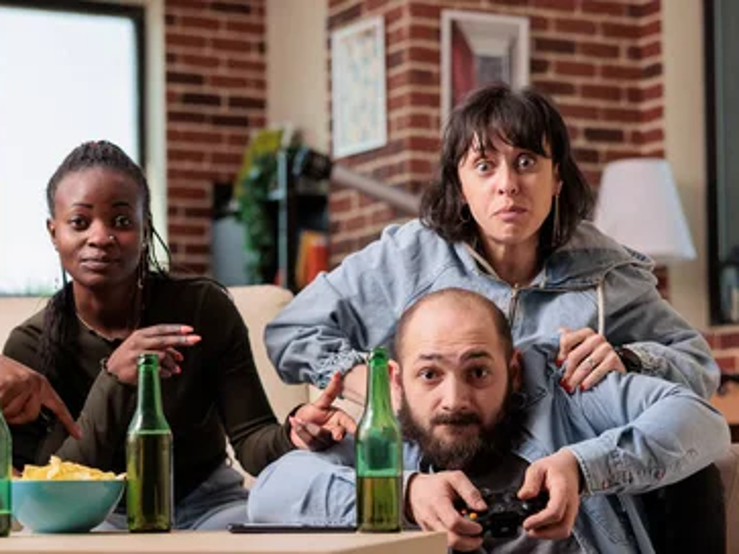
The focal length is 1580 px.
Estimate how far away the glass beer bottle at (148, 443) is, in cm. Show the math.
Edges: (149, 352), (148, 533)
Actual size ≈ 19.8 cm
Size in the image = √((149 - 148)² + (533 - 352)²) = 181 px
Distance from the camera = focal length · actual size / size in the image = 1580 · 19.8 / 181 = 172.8 cm
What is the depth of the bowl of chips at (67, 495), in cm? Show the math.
Edges: (10, 492), (123, 492)
Actual size ≈ 12.0 cm
Size in the image = 123 - 10 = 113 px
Distance from the camera = focal length · actual size / size in the image = 1580 · 12.0 / 113 = 167.8 cm
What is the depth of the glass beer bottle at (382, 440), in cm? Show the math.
Edges: (379, 348), (379, 532)
Actual size ≈ 19.7 cm
Size in the image = 532 - 348 = 184 px
Distance from the camera = focal length · actual size / size in the image = 1580 · 19.7 / 184 = 169.2 cm
